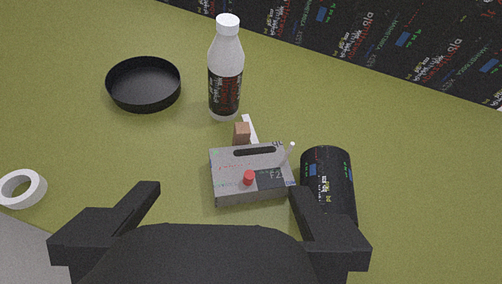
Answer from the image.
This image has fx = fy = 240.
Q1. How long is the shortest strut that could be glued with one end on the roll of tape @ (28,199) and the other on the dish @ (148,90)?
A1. 0.149 meters

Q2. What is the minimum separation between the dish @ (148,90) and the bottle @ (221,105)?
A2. 0.060 meters

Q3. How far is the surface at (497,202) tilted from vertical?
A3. 90°

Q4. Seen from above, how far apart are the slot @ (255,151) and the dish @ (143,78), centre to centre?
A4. 0.249 meters

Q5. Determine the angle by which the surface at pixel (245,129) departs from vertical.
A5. 89°

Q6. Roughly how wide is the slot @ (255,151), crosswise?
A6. 0.012 meters

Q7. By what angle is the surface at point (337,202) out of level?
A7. 4°

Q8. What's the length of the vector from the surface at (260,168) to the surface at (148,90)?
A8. 0.268 meters

